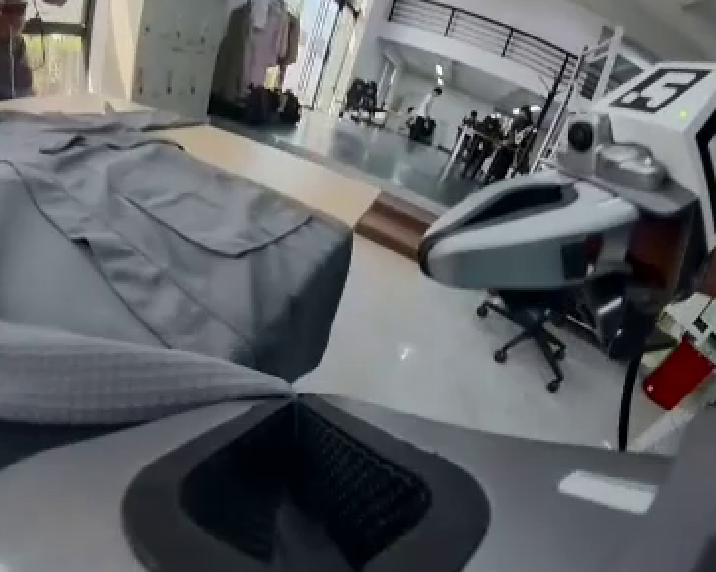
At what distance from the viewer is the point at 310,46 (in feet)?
14.10

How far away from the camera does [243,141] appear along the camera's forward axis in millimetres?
569

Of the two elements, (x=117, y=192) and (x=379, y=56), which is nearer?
(x=117, y=192)

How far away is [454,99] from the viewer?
607.8 centimetres

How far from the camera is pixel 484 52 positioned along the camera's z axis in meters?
5.33

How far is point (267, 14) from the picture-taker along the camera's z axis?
7.743 ft

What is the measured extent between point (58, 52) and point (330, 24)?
5.04 m

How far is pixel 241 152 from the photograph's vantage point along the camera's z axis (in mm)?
498

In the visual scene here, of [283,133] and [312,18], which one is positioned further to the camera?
[312,18]

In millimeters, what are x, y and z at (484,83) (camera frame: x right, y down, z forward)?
(3006, -4322, 5713)

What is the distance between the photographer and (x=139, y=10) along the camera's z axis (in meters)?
1.10

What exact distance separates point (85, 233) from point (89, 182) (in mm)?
115

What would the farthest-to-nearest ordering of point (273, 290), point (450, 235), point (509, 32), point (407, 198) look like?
point (509, 32) > point (407, 198) > point (273, 290) > point (450, 235)

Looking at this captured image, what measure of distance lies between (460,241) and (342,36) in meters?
7.20

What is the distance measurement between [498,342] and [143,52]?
3045 millimetres

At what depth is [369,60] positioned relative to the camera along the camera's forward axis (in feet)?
19.41

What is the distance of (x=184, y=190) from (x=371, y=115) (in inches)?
274.74

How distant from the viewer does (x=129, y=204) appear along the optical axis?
0.23 meters

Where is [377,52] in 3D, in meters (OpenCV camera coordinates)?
(0.720, -5.436, 5.881)

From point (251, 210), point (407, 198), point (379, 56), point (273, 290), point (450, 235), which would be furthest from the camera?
point (379, 56)

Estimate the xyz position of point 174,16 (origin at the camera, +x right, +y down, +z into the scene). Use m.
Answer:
(-1.219, -1.944, 1.348)

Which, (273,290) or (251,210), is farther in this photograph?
(251,210)

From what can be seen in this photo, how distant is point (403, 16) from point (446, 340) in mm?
7465
